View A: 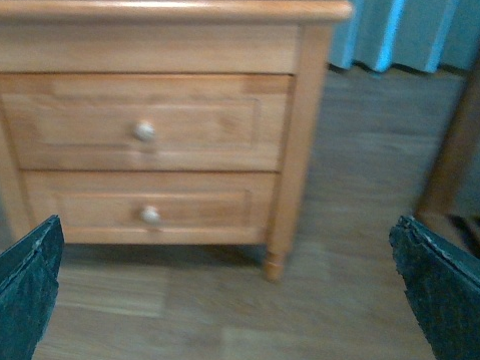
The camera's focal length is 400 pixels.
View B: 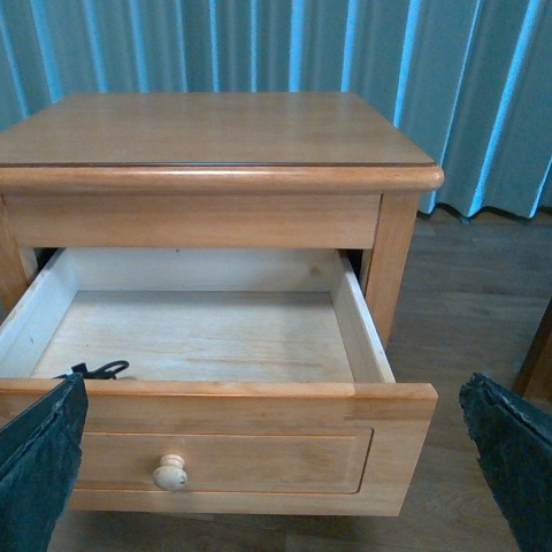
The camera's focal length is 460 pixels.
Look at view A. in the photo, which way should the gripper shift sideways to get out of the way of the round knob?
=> right
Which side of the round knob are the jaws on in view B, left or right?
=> right
